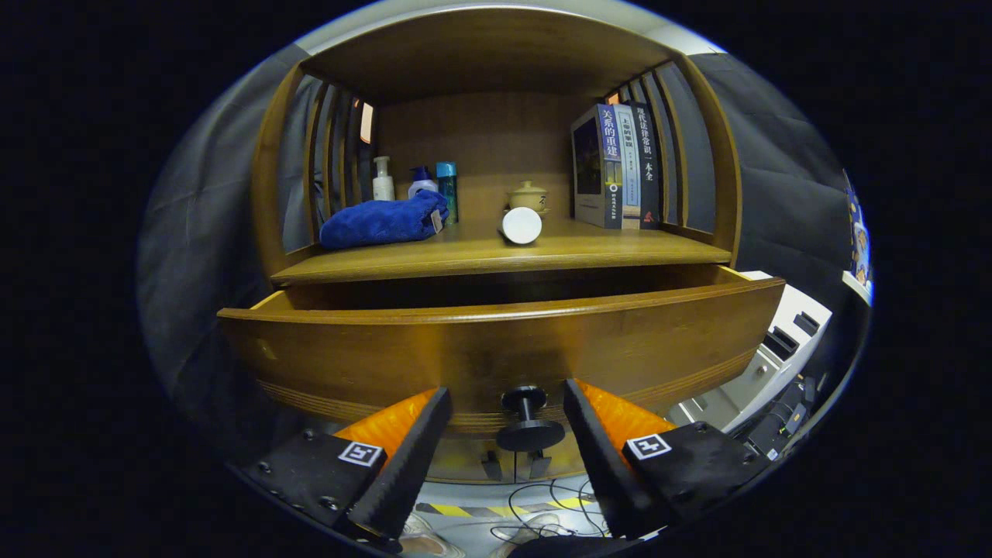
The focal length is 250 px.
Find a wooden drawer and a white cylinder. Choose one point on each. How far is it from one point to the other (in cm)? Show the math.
Wooden drawer: pixel (649, 332), depth ≈ 13.4 cm
White cylinder: pixel (521, 219), depth ≈ 24.0 cm
Gap across the image ≈ 12.9 cm
Depth gap = 24.0 − 13.4 = 10.6 cm
Total distance = √(gap across the image² + depth gap²) = √(12.9² + 10.6²) = 16.7 cm
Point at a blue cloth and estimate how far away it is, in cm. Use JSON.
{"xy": [377, 222], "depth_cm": 30.1}
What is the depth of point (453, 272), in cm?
21.9
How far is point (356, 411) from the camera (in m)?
0.15
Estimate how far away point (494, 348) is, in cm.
13.1
